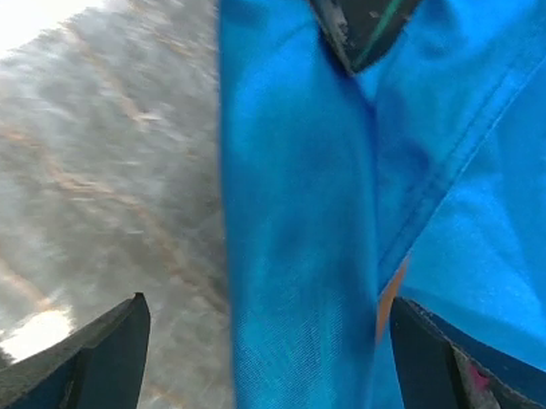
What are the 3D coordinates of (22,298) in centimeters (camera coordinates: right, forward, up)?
(-7.7, 15.9, -2.9)

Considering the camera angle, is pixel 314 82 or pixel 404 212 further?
pixel 404 212

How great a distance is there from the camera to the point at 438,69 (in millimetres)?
166

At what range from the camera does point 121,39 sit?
15.1 centimetres

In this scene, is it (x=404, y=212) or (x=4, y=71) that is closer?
(x=4, y=71)

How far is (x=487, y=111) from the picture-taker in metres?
0.17

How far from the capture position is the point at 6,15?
144 mm

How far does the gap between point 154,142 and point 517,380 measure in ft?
0.38

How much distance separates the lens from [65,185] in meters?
0.15

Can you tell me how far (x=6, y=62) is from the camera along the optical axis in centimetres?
14.6

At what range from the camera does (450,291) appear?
18.7cm

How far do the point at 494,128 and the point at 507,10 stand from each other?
37 mm

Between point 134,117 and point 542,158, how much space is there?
5.46 inches

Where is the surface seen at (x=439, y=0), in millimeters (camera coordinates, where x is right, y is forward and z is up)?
(50, 161, 61)

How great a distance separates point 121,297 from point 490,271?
0.13 metres

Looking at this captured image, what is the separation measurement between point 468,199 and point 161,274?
0.352 feet

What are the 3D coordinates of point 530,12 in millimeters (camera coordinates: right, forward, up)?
(79, 163, 59)

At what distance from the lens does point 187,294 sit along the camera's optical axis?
0.17m

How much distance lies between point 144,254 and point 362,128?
0.08 meters

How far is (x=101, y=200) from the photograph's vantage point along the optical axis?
0.519 feet
